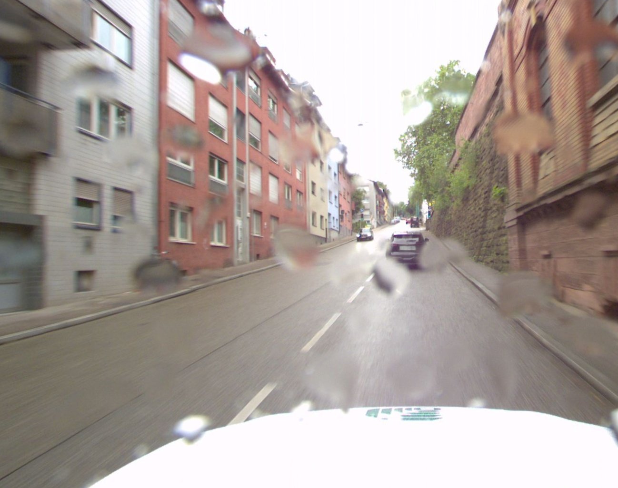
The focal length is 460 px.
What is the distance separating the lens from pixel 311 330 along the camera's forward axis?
7.73 meters

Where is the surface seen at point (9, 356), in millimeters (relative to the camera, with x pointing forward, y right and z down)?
(7979, -4354, 1647)

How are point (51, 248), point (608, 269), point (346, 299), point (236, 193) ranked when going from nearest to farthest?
point (608, 269), point (346, 299), point (51, 248), point (236, 193)

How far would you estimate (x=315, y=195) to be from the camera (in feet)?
144

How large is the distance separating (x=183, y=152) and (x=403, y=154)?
1944 inches

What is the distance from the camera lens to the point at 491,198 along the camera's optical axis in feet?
63.7

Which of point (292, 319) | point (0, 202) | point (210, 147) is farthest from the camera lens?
point (210, 147)

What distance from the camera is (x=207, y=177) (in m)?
21.8

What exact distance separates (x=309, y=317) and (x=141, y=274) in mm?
9414

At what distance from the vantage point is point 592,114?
696 centimetres

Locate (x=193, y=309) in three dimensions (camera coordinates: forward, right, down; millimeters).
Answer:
(11545, -2560, 1491)

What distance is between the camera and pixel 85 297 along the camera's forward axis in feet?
46.4

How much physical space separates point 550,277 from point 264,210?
71.5ft

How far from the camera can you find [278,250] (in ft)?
105

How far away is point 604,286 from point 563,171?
2.69m

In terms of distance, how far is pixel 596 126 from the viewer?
685 cm

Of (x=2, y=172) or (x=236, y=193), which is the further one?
(x=236, y=193)

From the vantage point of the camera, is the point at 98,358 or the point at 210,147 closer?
the point at 98,358

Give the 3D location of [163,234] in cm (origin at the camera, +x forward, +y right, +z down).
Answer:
(1788, -501, -35)

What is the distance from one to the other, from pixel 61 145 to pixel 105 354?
8.07m

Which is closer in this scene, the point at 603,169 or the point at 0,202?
the point at 603,169

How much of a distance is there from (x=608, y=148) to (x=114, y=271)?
45.4ft

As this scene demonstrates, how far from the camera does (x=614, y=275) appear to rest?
5.98 metres
